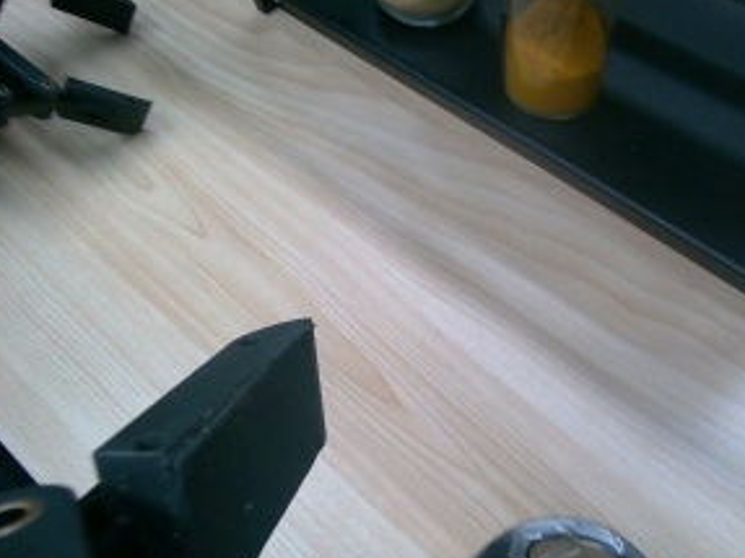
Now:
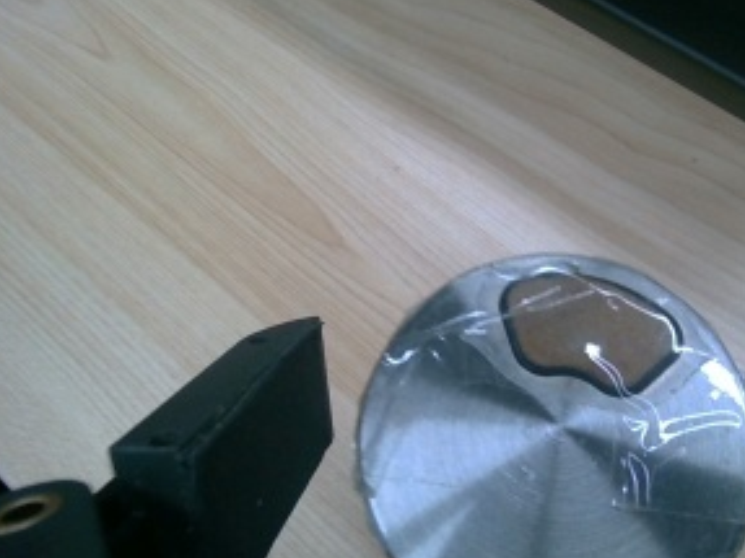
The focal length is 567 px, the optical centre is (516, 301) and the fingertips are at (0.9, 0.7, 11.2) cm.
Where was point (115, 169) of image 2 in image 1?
[213, 335]
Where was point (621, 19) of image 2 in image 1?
[619, 195]
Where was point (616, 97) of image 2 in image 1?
[616, 261]
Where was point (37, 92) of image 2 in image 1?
[152, 268]
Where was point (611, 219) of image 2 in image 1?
[612, 374]
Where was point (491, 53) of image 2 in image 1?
[513, 223]
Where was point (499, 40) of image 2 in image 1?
[519, 210]
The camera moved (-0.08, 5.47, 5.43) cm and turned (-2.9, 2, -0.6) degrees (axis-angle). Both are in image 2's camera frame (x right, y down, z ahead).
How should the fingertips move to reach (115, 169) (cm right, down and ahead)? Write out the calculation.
In image 1: (213, 335)
Lens distortion: small
Without the rotation = (213, 335) rotated by (2.9, -2, 0.6) degrees = (187, 303)
Parallax in y = 303 - 169 = 134 px
Pixels from centre = 303 - 301 = 2 px
Depth = (focal length * move down - pixels from centre * move ahead) / parallax = (567 * 5.47 - 2 * 5.43) / 134 = (3101.49 - 10.86) / 134 = 3090.63 / 134 = 23.1 cm
Right of the camera ~ -16.5 cm
Down from the camera ~ -5.4 cm
Offset = (right, down, depth) - fingertips = (-16.5, -5.4, 23.1) - (0.9, 0.7, 11.2) = (-17.4, -6.1, 11.9) cm
If I closed now, would that point be between the fingertips? no
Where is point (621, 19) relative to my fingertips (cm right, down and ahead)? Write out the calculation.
In image 1: (619, 195)
Lens distortion: small
Without the rotation = (619, 195) rotated by (2.9, -2, 0.6) degrees = (601, 167)
Parallax in y = 167 - 19 = 148 px
Pixels from centre = 167 - 301 = -134 px
Depth = (focal length * move down - pixels from centre * move ahead) / parallax = (567 * 5.47 - (-134) * 5.43) / 148 = (3101.49 - (-727.62)) / 148 = 3829.11 / 148 = 25.9 cm
Right of the camera ~ 4.9 cm
Down from the camera ~ -13.0 cm
Offset = (right, down, depth) - fingertips = (4.9, -13.0, 25.9) - (0.9, 0.7, 11.2) = (4.0, -13.7, 14.7) cm
If I closed now, would that point be between the fingertips? no
